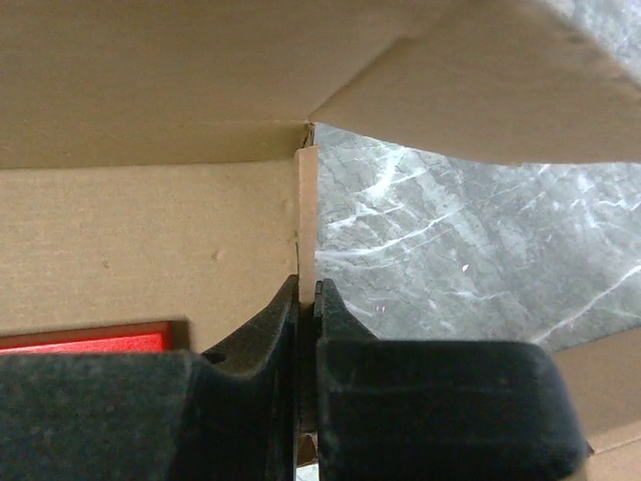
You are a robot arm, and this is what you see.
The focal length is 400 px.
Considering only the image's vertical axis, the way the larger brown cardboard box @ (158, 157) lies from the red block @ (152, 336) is up.
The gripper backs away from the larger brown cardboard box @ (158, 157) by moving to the right.
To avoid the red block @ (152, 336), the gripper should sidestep right.
